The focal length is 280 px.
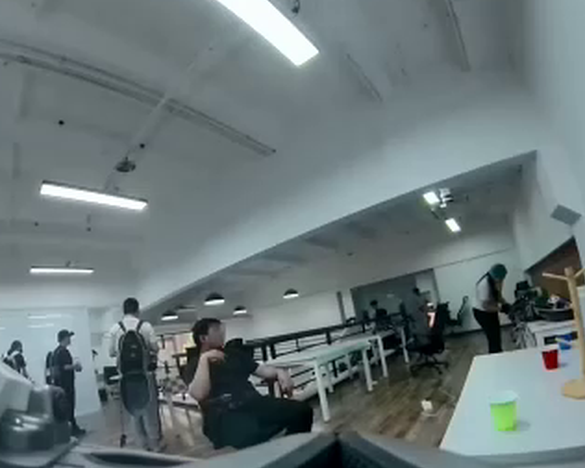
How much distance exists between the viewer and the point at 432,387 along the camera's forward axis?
2826 millimetres

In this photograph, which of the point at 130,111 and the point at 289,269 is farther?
the point at 289,269

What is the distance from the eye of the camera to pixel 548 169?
5.461 ft

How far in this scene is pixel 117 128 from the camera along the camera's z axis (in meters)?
2.954

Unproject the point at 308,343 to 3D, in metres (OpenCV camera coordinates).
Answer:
(0.225, 1.743, 4.252)

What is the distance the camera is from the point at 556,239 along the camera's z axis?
2409 mm

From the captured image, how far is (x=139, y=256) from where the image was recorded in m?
5.911

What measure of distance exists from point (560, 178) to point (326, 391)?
3908 mm

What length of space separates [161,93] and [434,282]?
5092 millimetres

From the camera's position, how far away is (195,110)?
2940 mm

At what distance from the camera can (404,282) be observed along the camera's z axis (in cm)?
493.4

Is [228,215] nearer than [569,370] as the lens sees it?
No

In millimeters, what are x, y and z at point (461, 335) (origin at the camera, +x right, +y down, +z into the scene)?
(3493, 2027, 4843)

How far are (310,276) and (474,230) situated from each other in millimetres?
3365

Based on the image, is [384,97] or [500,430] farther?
[384,97]

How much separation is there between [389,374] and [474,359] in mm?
3387

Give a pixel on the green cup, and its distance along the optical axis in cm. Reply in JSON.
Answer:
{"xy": [502, 413], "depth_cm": 40.8}

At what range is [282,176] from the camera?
3.538 m
